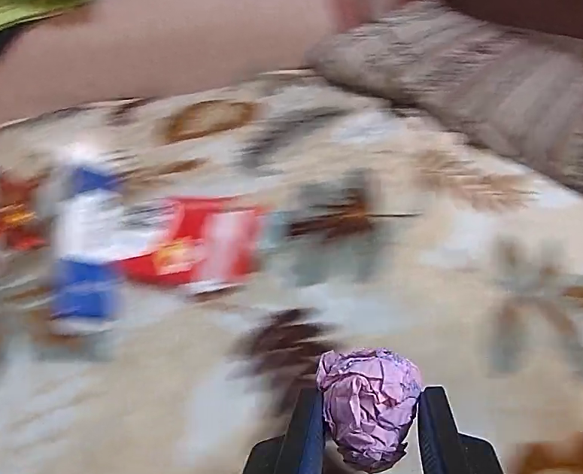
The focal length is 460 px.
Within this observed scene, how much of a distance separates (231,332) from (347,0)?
0.750 m

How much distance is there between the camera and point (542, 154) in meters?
0.504

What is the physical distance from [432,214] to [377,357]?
0.969 ft

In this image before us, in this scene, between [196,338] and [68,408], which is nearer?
[68,408]

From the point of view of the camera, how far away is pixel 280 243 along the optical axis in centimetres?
33.8

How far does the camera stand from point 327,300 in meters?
0.286

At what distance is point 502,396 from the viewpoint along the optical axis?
0.221m

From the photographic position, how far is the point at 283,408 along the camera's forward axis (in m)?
0.211

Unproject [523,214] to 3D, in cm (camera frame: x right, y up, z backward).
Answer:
(22.0, 2.5, -40.3)

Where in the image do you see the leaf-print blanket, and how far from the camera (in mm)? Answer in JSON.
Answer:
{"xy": [135, 406], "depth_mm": 204}

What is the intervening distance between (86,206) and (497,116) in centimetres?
50.7

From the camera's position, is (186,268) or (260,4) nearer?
(186,268)

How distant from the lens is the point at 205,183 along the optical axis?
0.398m

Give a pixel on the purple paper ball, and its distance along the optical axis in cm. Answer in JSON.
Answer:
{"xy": [368, 416], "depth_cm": 10.1}

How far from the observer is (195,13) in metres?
0.633

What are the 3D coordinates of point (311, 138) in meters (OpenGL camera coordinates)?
(0.019, 0.107, -0.499)

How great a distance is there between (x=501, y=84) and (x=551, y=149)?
14.3 centimetres

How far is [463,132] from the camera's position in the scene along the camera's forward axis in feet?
1.860

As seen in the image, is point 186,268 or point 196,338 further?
point 186,268
